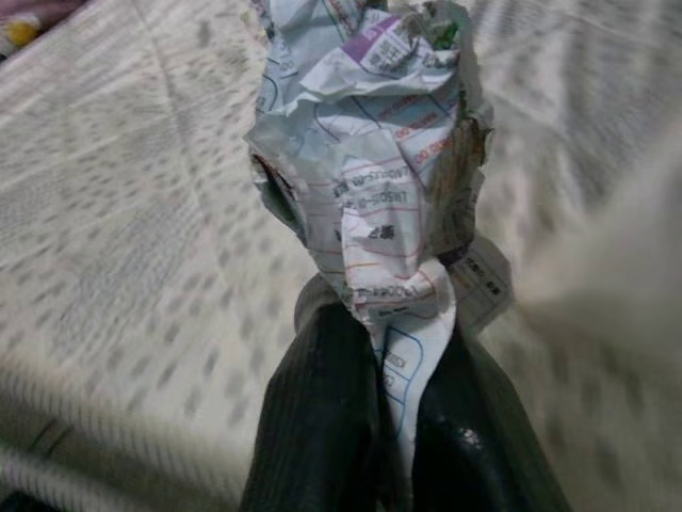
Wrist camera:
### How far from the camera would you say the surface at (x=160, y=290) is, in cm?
That's 21 cm.

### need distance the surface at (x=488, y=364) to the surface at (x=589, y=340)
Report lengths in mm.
approx 105 mm

